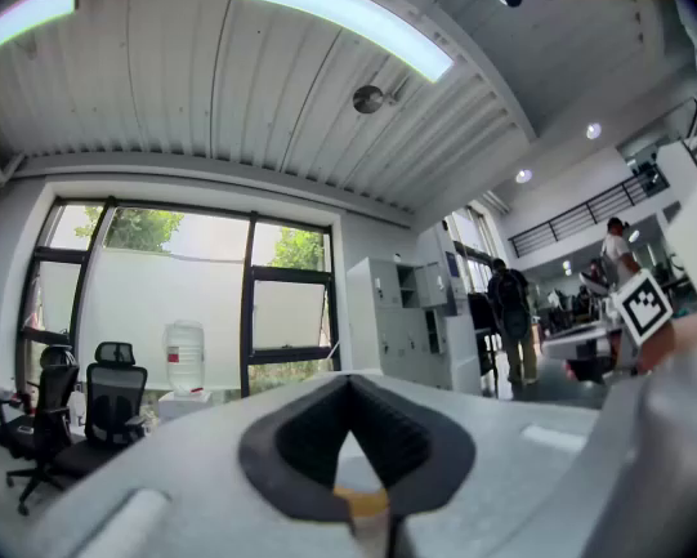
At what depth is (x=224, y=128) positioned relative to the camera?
49.55 inches

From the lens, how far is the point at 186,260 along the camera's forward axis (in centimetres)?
154.9

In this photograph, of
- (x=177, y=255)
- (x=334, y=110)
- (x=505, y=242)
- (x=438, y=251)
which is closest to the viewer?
(x=334, y=110)

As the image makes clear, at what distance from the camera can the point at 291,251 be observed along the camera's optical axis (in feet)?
7.118

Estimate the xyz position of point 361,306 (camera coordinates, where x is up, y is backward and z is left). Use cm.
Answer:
(-23.6, -168.4, -11.4)

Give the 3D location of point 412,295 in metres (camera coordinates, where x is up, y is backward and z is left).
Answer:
(-0.166, -1.877, -0.638)

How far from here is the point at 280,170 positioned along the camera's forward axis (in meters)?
1.851

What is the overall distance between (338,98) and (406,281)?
175.8cm

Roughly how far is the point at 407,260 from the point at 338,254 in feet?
3.305

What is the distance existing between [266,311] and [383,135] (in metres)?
2.081

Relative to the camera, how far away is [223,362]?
1.480 meters

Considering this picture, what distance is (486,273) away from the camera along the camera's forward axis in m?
4.596

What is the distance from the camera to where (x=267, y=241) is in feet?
6.725

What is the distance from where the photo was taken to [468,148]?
5.596ft

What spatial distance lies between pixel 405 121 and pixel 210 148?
1.819 metres

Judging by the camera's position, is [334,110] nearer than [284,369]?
Yes

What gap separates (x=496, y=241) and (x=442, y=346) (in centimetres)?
588.6

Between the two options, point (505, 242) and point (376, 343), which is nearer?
point (376, 343)

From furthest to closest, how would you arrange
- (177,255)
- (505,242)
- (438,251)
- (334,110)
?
(505,242) > (438,251) > (177,255) > (334,110)

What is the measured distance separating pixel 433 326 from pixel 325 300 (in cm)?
120.2

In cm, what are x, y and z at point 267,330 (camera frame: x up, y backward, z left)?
(-52.9, -186.8, 82.8)

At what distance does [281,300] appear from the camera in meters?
2.001

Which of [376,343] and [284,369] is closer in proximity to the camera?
[376,343]
